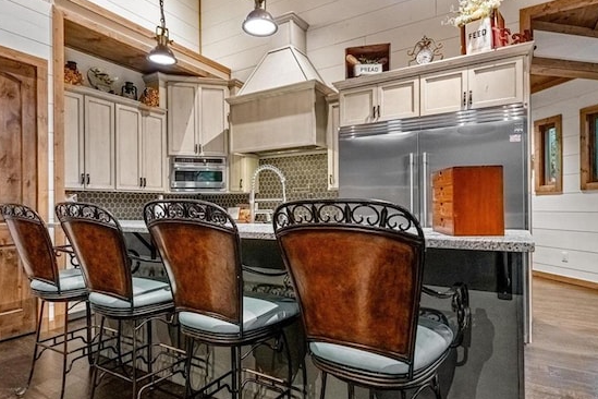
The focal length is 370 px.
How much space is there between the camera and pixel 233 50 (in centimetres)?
546

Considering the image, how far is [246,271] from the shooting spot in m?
2.04

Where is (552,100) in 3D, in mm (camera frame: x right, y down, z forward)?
(4092, -1585, 6089)

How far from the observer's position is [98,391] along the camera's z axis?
7.55 feet

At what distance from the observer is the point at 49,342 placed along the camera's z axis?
3139mm

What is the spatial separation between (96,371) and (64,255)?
2146 millimetres

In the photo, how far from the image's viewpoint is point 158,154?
471 cm

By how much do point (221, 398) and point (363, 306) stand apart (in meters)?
1.50

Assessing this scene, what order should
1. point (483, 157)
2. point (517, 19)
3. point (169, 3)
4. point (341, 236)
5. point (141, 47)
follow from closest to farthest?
point (341, 236) < point (483, 157) < point (517, 19) < point (141, 47) < point (169, 3)

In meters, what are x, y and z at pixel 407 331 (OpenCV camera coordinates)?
(0.31, 0.38, 1.05)

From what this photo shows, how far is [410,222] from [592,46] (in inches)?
204

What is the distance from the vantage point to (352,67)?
3.78 metres

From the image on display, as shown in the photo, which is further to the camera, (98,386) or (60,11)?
(60,11)

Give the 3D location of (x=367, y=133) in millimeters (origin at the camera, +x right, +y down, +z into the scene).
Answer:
(659, -630, 3615)

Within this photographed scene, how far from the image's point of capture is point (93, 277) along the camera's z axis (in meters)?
1.86

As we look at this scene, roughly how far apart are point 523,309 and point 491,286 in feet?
0.41

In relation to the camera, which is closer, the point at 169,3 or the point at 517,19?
the point at 517,19

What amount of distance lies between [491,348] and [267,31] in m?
2.81

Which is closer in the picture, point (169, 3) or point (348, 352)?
point (348, 352)

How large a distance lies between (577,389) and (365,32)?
3.94m

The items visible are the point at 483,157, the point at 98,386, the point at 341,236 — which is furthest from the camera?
the point at 483,157

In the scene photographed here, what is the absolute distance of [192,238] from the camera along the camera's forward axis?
55.5 inches

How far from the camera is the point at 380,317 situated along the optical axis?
1.08m
